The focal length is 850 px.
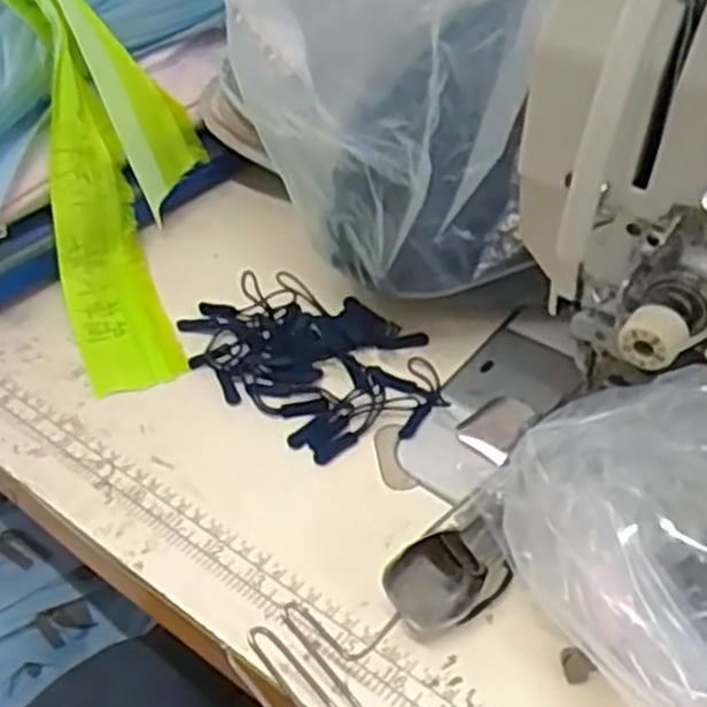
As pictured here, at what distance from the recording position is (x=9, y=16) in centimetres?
50.9

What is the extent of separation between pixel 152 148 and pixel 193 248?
0.212 ft

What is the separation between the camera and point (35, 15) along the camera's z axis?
520 millimetres

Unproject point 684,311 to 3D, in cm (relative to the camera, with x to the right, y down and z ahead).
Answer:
(11.5, -1.3, 31.2)

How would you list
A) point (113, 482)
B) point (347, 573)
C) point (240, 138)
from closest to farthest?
point (347, 573) < point (113, 482) < point (240, 138)

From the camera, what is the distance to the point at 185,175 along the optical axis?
54.7cm

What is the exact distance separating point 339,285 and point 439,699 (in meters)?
0.240

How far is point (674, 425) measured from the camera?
336mm

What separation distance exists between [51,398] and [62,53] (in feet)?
0.701

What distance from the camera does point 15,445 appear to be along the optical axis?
426mm

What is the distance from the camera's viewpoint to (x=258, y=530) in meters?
0.392

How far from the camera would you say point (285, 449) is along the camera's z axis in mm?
427

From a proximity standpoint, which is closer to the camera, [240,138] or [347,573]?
[347,573]

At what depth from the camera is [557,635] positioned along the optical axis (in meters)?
0.353

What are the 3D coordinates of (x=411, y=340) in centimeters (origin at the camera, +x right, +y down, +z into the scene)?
(3.1, -0.5, 47.9)

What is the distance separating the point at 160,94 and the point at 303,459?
0.865 ft

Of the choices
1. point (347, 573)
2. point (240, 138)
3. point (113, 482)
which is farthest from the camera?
point (240, 138)

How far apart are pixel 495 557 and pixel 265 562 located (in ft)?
0.336

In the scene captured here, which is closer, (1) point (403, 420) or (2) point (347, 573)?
(2) point (347, 573)

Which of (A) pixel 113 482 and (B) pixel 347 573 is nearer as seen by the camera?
(B) pixel 347 573

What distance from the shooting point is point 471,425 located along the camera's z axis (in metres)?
0.434

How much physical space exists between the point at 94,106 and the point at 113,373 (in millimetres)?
172

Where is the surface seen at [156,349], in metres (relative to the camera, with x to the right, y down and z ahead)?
(-0.113, -0.001, 0.477)
